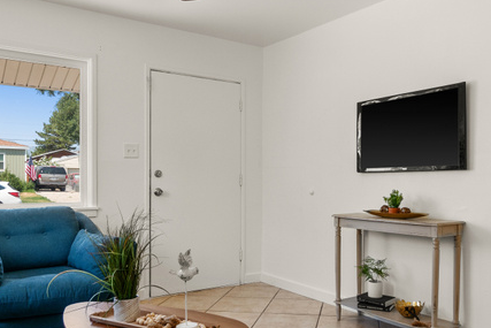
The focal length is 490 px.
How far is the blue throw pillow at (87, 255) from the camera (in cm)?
314.5
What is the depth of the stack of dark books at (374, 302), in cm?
329.5
